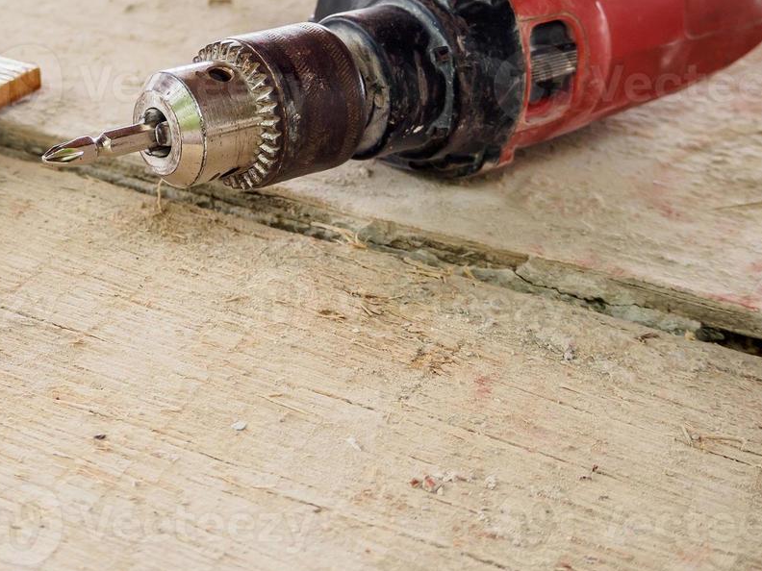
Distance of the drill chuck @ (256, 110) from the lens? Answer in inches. 18.6 inches
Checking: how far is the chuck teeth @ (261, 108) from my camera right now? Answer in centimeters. 47.3 centimeters
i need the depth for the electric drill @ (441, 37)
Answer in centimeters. 51.3 centimeters
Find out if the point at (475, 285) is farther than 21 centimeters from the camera Yep
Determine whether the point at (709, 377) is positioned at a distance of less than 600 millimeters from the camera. Yep
